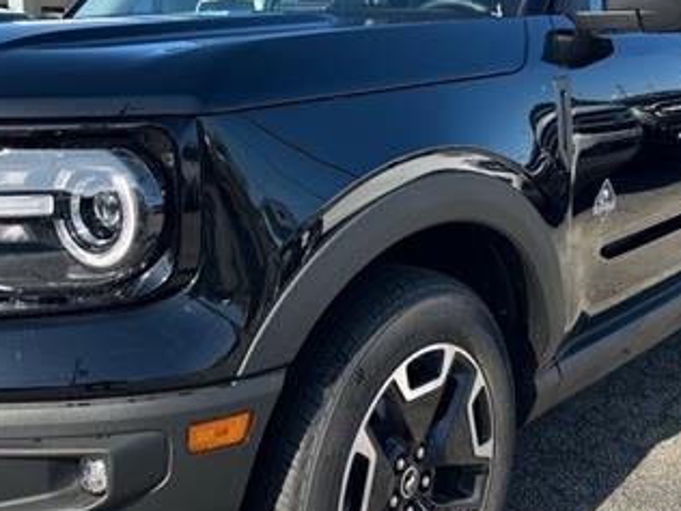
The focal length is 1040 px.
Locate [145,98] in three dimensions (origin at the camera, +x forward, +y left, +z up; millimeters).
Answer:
(1634, 313, 253)

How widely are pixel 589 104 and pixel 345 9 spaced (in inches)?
26.5

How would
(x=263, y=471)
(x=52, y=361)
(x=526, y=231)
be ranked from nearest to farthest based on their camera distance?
(x=52, y=361)
(x=263, y=471)
(x=526, y=231)

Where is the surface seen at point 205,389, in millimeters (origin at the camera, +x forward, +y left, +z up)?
(1665, 218, -216)

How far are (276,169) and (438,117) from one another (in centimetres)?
50

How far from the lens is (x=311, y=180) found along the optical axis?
1.83m

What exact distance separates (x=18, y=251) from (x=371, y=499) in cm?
90

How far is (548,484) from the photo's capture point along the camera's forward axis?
3.26 metres

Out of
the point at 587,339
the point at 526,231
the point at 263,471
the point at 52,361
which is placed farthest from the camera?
the point at 587,339

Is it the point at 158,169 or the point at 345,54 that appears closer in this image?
the point at 158,169

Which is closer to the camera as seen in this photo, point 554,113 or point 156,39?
point 156,39

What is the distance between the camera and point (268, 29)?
6.96 ft

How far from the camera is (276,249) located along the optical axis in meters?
1.76

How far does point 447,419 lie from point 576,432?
1537 mm

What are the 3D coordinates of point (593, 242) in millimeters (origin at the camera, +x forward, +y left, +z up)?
(2732, -641, 34)

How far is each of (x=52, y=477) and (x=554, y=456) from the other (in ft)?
7.26

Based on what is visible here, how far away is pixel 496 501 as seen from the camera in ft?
8.11

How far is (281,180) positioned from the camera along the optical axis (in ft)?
5.82

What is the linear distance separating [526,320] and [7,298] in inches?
54.0

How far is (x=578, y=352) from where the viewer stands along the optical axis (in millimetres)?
2793

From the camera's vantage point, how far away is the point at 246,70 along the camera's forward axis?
69.5 inches

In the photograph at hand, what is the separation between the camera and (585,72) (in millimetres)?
2631

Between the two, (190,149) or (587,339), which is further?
(587,339)
